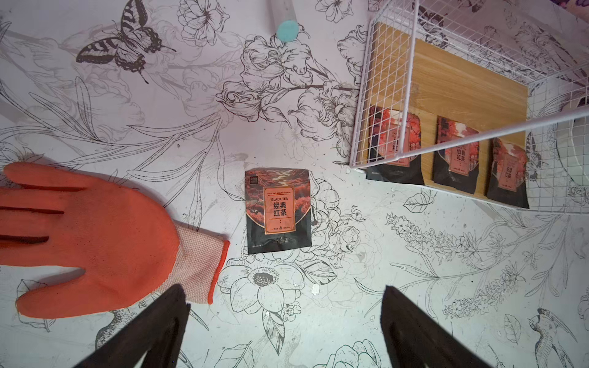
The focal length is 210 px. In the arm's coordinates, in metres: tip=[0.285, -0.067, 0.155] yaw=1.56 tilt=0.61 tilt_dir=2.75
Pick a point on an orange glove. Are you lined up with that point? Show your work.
Orange glove: at (76, 220)
Where the gripper would land if lowered straight down: (253, 239)
Gap right in the picture ~ -0.159 m
Gap up in the picture ~ 0.025 m
Picture right, in the arm's axes = (cos(yaw), sin(yaw)) = (cos(1.56), sin(1.56)) = (0.011, 1.000)
Picture up, in the arm's axes = (-sin(yaw), cos(yaw)) = (-1.000, 0.011)
Move = gap right * picture right + gap up * picture up = -0.159 * (0.011, 1.000) + 0.025 * (-1.000, 0.011) = (-0.027, -0.159) m
Goal = tip + move = (0.285, -0.067) + (-0.027, -0.159) = (0.258, -0.226) m
Distance to move = sqrt((-0.027)**2 + (-0.159)**2) = 0.161 m
Lined up (within 0.02 m)? 0.161 >= 0.02, so no
